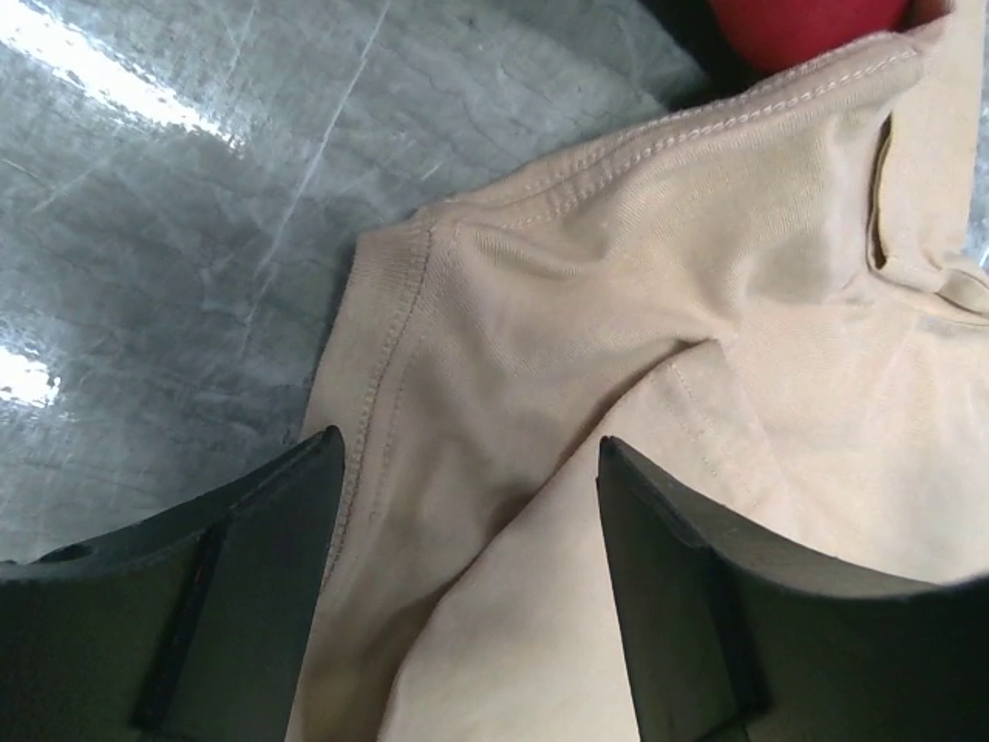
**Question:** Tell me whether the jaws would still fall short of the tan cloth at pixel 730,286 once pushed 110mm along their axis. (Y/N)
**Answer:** N

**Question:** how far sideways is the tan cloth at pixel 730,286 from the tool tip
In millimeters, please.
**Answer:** right by 75mm

